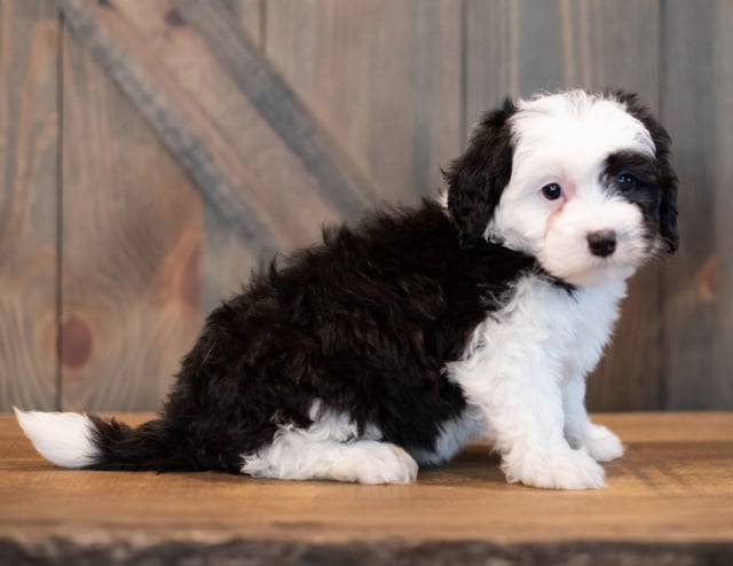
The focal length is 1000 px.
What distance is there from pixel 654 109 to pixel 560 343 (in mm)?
1171

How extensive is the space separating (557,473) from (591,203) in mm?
508

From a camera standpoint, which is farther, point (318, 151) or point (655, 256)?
point (318, 151)

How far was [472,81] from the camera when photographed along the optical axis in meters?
2.85

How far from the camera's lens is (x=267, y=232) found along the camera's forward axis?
283 cm

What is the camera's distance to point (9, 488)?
6.02 ft

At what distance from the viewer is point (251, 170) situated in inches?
111

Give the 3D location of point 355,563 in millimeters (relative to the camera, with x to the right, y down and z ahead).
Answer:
(-16, 413, 1474)

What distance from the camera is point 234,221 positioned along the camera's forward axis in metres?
2.83

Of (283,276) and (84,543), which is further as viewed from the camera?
(283,276)

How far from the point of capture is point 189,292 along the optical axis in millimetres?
2861

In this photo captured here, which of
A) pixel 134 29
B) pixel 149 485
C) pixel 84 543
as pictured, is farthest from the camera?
pixel 134 29

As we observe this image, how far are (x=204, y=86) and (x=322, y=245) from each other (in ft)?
2.92

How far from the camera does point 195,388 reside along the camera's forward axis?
2006 millimetres

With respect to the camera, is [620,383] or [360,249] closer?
[360,249]

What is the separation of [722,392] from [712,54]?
0.98m

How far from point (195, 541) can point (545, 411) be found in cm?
74

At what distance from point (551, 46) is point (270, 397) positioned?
146 cm

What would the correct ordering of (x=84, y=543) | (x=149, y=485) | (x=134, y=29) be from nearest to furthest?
(x=84, y=543) < (x=149, y=485) < (x=134, y=29)

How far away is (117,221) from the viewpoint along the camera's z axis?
9.32ft

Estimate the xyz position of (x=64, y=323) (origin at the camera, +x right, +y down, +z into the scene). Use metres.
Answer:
(-0.86, 0.12, 2.85)

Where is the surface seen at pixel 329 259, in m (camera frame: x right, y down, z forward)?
(-0.08, -0.05, 2.05)

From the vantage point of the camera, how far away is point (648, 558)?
147 centimetres
